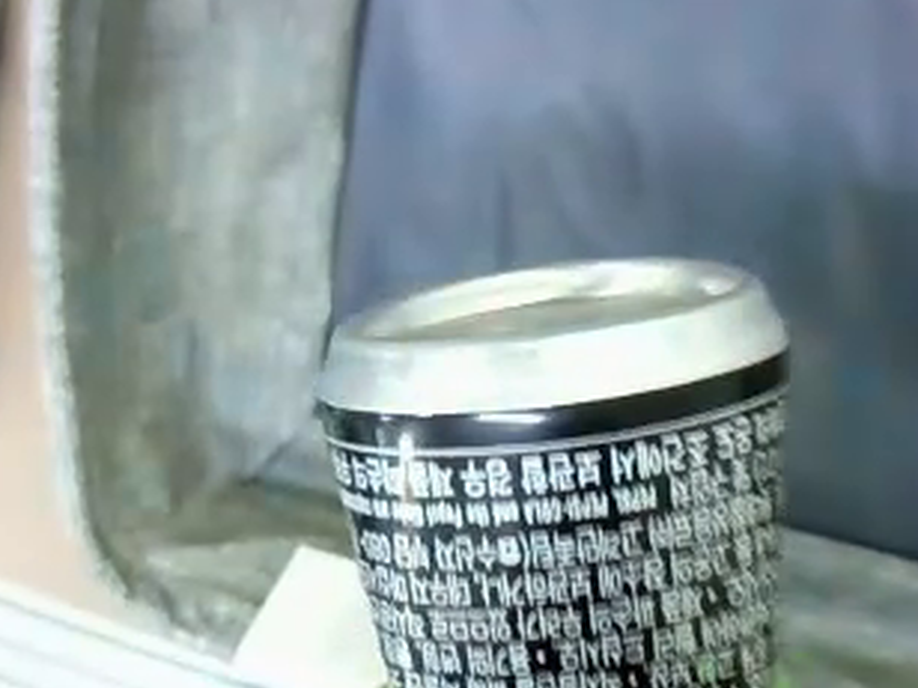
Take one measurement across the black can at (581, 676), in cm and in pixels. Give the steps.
Actual size ≈ 4.0 cm
Edge pixels: (387, 687), (774, 667)
Apparent size = √((774 − 387)² + (687 − 667)²) = 388 px
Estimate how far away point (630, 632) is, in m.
0.100
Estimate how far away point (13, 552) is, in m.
0.381
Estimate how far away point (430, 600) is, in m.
0.103
